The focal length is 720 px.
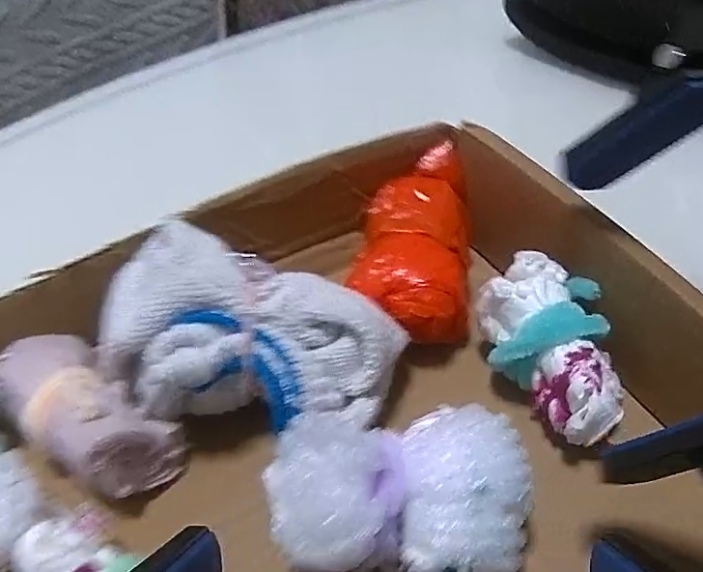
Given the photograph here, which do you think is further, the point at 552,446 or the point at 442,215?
the point at 442,215

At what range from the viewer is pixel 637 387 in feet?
0.704

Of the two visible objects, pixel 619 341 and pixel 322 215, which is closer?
pixel 619 341

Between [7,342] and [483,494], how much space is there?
0.505 ft

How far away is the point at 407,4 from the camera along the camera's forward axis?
46.4 cm

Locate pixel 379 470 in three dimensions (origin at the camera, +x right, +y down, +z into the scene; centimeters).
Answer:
(0.6, 4.3, 16.4)

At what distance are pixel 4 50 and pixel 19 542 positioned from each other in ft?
3.136

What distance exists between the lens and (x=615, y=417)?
19.1 cm

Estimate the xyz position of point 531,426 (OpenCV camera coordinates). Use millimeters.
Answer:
(54, 42, 211)

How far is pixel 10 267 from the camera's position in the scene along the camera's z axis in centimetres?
29.4

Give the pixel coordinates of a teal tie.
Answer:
(547,331)

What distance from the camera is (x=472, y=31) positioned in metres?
0.428

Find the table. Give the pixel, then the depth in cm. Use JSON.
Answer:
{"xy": [27, 179], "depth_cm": 34.2}

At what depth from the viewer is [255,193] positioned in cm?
24.1

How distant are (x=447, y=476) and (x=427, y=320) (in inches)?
2.51

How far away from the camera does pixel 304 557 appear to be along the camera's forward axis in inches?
6.21

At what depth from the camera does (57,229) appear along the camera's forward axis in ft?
1.017

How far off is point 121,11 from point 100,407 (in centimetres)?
96.3

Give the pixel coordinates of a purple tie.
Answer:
(399, 493)

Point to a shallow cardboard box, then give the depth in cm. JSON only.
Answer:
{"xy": [693, 314], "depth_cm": 18.4}

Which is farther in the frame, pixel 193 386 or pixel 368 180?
pixel 368 180
